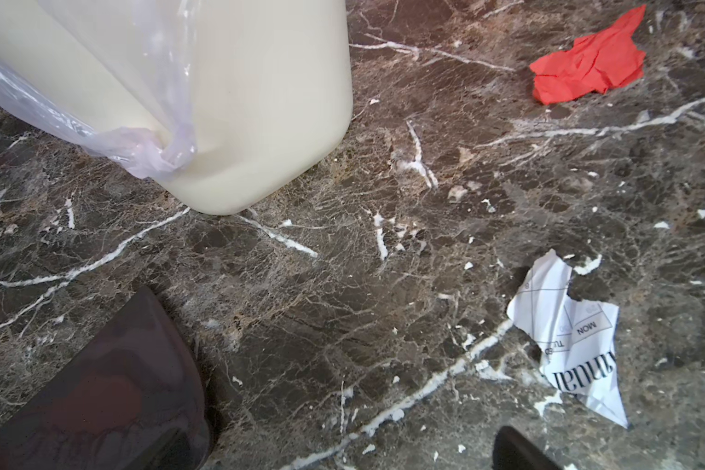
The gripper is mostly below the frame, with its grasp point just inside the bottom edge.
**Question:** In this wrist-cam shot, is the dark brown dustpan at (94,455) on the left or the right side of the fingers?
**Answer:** left

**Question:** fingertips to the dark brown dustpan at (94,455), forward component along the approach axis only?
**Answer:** 90 millimetres

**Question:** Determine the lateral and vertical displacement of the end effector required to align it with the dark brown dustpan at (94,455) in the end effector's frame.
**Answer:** 182 millimetres left and 136 millimetres down

